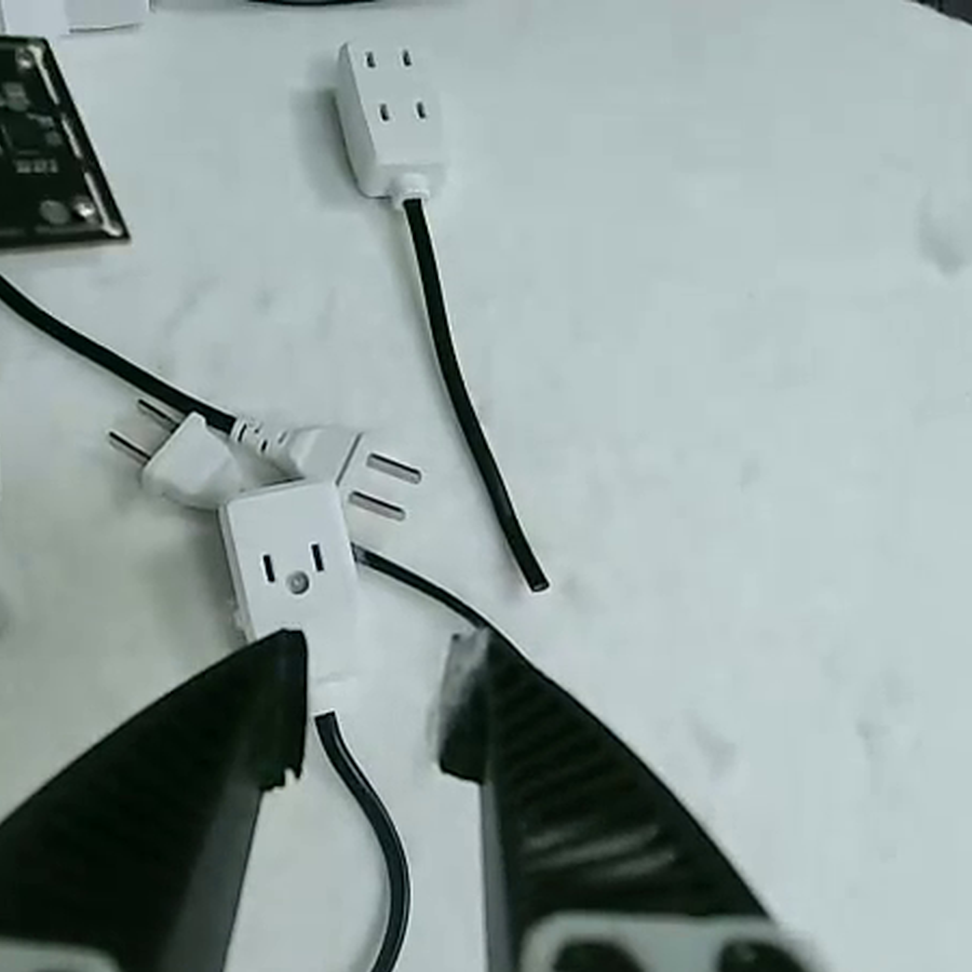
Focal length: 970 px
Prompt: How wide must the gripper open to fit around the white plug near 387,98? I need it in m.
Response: 0.032 m

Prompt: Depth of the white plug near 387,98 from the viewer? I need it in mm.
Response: 300 mm

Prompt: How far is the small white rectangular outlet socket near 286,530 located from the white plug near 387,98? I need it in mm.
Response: 149 mm

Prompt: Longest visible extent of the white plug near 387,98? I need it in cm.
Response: 4.9 cm

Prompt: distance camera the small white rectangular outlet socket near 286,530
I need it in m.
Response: 0.236 m

